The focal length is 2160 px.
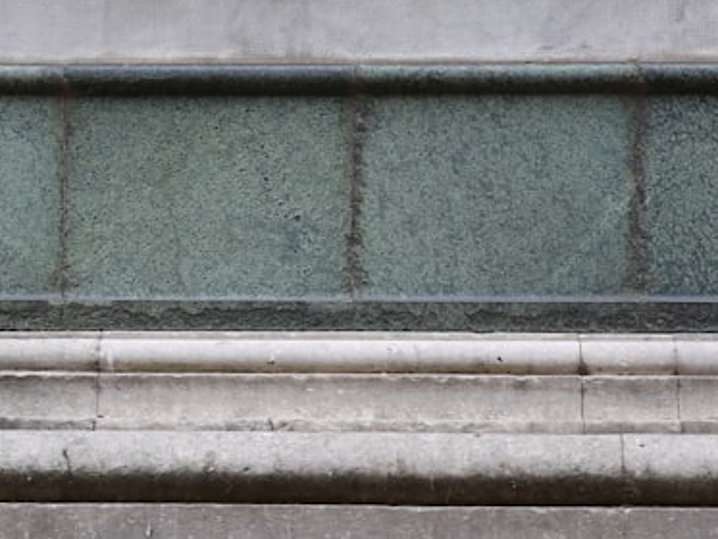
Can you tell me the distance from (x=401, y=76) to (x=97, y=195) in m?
1.26

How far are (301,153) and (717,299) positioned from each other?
65.9 inches

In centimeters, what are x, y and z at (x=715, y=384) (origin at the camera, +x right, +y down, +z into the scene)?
(126, 41, 783)

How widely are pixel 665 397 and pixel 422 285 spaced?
1078mm

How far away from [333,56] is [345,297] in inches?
36.9

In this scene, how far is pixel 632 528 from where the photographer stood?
7455 millimetres

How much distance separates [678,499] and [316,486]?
4.05 ft

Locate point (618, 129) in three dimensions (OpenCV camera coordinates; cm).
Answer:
(100, -54, 843)

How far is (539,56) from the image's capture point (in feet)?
27.6

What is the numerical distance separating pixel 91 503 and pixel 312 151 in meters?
1.75

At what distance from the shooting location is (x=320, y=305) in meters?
8.27

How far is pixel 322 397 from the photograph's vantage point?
780cm

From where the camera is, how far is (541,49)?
8427 mm

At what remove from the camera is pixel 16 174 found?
27.4 ft

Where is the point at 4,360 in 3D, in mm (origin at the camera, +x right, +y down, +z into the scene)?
(-1306, 338, 7914)

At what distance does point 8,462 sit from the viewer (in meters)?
7.41

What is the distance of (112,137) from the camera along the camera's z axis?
8.37 meters

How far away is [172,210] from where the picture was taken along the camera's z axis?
8.35m
